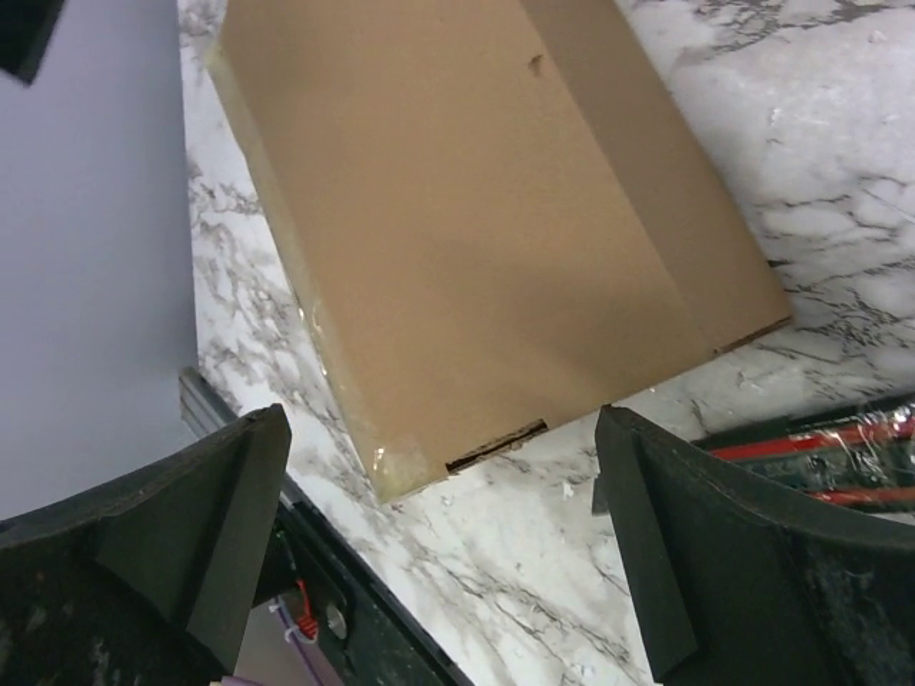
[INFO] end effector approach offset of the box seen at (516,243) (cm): 5
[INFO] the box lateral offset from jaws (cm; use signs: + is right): +2
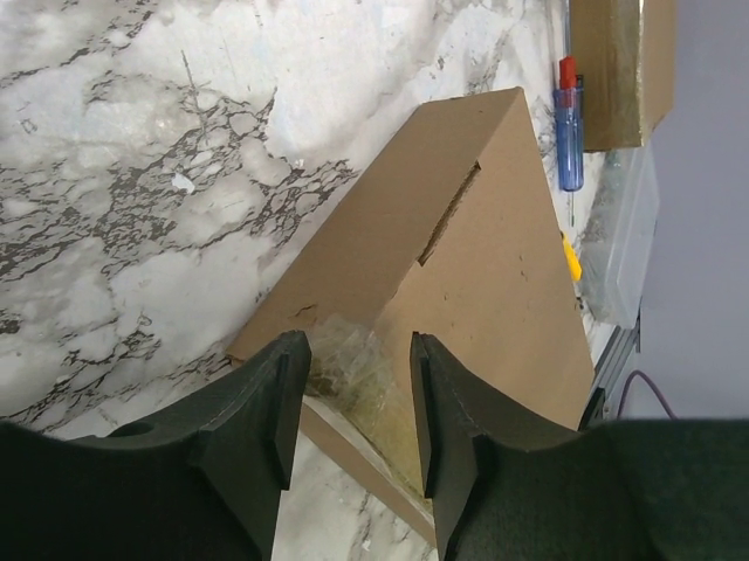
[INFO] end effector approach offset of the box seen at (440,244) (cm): 5
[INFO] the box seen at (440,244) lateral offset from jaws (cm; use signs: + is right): +3
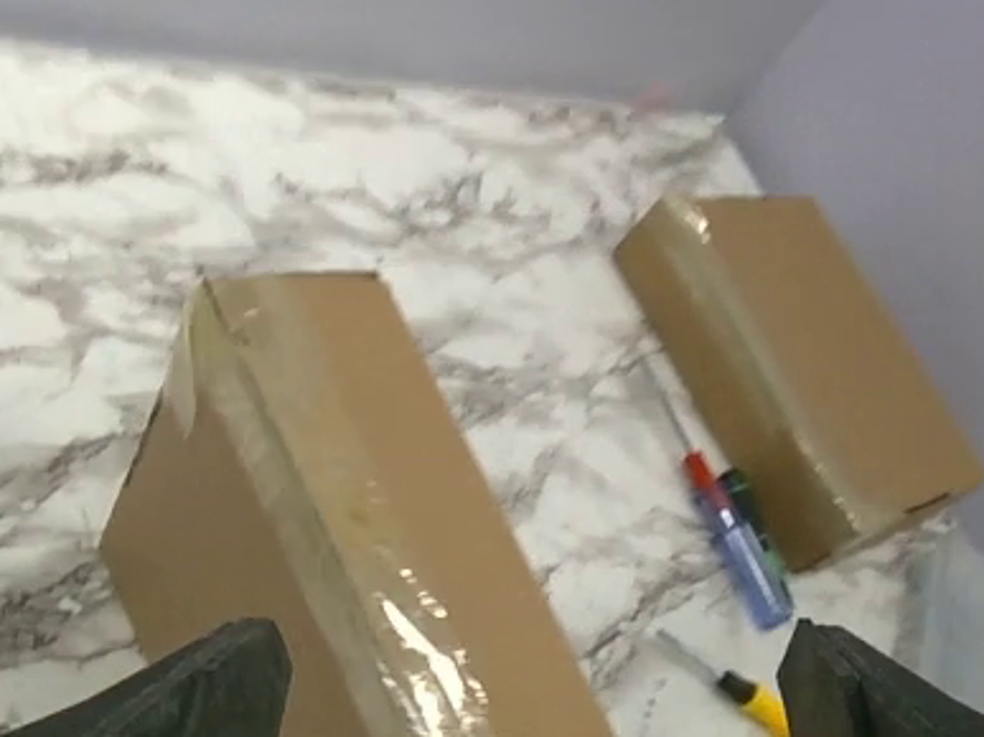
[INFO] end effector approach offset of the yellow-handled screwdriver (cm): 21
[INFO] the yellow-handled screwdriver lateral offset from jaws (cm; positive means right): +11
